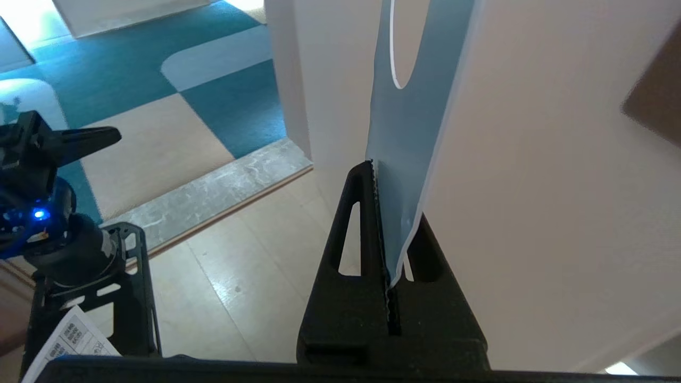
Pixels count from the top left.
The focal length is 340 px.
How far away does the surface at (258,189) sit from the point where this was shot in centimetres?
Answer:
131
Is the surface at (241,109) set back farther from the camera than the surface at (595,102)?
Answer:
Yes
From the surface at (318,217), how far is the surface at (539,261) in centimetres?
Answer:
93
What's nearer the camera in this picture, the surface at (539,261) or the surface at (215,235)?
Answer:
surface at (539,261)
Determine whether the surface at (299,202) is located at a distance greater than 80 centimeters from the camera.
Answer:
Yes
